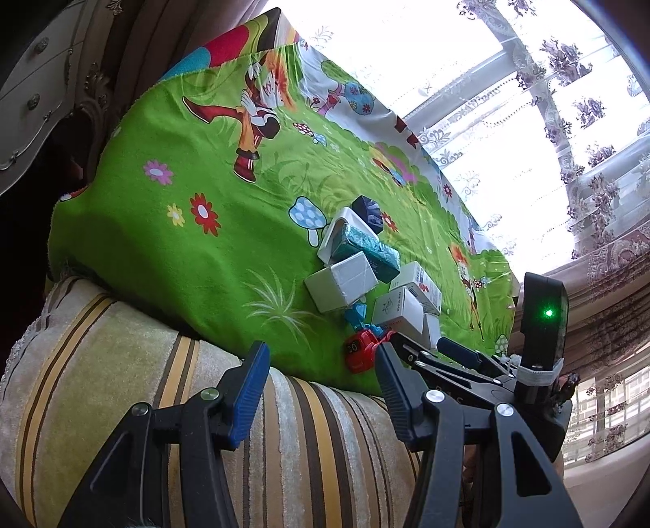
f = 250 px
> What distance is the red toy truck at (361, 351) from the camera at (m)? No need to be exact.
~0.21m
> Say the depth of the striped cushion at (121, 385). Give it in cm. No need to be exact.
~8cm
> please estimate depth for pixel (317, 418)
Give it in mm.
~139mm
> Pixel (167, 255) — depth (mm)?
~137mm
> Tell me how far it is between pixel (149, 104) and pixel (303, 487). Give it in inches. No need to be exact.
~11in
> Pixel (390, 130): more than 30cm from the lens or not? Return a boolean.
true
